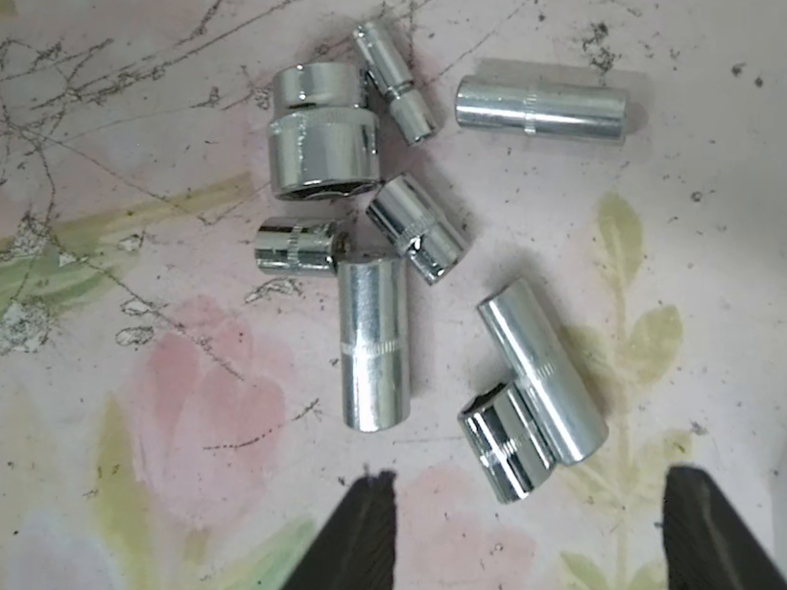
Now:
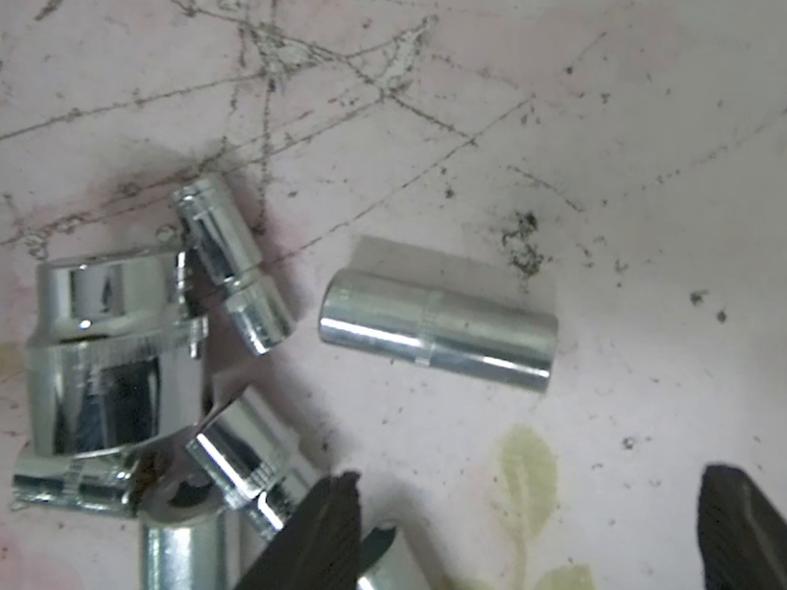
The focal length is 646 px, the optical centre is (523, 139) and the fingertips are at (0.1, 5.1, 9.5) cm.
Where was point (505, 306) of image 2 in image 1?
[586, 86]
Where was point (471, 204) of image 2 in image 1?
[558, 23]
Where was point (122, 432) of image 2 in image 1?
[328, 174]
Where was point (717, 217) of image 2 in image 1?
[745, 4]
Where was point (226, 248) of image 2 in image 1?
[387, 67]
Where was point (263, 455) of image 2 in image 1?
[419, 213]
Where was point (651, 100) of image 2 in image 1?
out of view
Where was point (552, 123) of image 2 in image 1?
out of view
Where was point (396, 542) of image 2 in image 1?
[517, 285]
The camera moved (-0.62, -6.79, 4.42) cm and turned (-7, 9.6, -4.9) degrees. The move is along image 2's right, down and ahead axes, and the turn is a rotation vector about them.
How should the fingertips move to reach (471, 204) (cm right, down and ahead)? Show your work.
Same point in image 1: (558, 23)
Lens distortion: small
Without the rotation = (558, 23) rotated by (7, -9.6, 4.9) degrees = (462, -63)
Parallax in y = -63 - 204 = -267 px
Pixels from centre = -63 - 139 = -202 px
Depth = (focal length * move down - pixels from centre * move ahead) / parallax = (646 * (-6.79) - (-202) * 4.42) / (-267) = (-4386.34 - (-892.84)) / (-267) = -3493.5 / (-267) = 13.1 cm
Right of the camera = (x - centre x) * depth / focal length = (471 - 523) * 13.1 / 646 = -1.1 cm
Down from the camera = (y - centre y) * depth / focal length = (204 - 139) * 13.1 / 646 = 1.3 cm
Offset = (right, down, depth) - fingertips = (-1.1, 1.3, 13.1) - (0.1, 5.1, 9.5) = (-1.2, -3.8, 3.6) cm
Between the fingers? no
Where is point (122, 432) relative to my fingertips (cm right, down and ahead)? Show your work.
Same point in image 1: (328, 174)
Lens distortion: small
Without the rotation = (328, 174) rotated by (7, -9.6, 4.9) degrees = (203, 72)
Parallax in y = 72 - 432 = -360 px
Pixels from centre = 72 - 139 = -67 px
Depth = (focal length * move down - pixels from centre * move ahead) / parallax = (646 * (-6.79) - (-67) * 4.42) / (-360) = (-4386.34 - (-296.14)) / (-360) = -4090.2 / (-360) = 11.4 cm
Right of the camera ≈ -7.1 cm
Down from the camera ≈ 4.8 cm
Offset = (right, down, depth) - fingertips = (-7.1, 4.8, 11.4) - (0.1, 5.1, 9.5) = (-7.2, -0.3, 1.9) cm
Between the fingers? no
